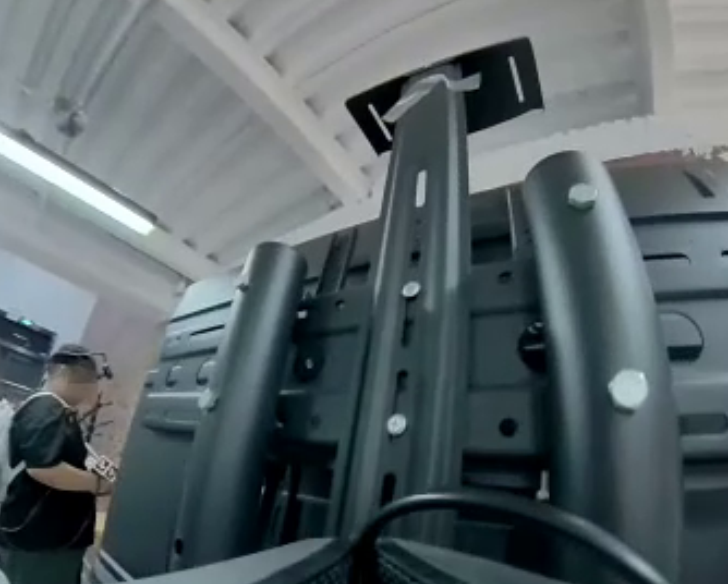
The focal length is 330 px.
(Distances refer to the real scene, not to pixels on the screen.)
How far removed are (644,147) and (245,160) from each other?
1810 mm

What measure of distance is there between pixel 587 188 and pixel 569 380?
8.9 cm

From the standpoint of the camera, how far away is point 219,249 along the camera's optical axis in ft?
8.189

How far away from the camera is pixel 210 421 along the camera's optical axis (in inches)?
6.95

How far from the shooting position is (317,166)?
162.3cm

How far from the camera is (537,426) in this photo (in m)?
0.134

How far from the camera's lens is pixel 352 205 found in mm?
1800

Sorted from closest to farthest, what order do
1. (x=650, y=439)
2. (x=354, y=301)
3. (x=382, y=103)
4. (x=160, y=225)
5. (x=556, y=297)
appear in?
(x=650, y=439)
(x=556, y=297)
(x=354, y=301)
(x=382, y=103)
(x=160, y=225)

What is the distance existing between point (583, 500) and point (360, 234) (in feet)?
1.139

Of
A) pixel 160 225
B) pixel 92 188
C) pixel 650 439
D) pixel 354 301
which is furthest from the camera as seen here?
pixel 160 225

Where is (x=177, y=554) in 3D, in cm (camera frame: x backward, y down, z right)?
(-13.4, 14.2, -11.1)

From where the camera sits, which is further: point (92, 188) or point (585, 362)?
point (92, 188)

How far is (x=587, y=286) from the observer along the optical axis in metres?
0.112

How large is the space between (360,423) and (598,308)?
13.1cm

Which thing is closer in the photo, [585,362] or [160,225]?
[585,362]

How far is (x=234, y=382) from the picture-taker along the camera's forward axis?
0.190 m

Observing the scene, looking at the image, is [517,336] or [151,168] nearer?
[517,336]

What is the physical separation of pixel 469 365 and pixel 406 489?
7.4 cm

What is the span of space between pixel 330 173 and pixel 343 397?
1596mm

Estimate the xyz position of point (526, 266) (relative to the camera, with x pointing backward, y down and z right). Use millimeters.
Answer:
(-186, -18, 94)

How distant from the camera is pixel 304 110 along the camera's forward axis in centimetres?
151.0

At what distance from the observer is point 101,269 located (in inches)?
89.99

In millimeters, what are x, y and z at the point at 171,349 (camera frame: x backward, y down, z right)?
(-361, 59, -231)
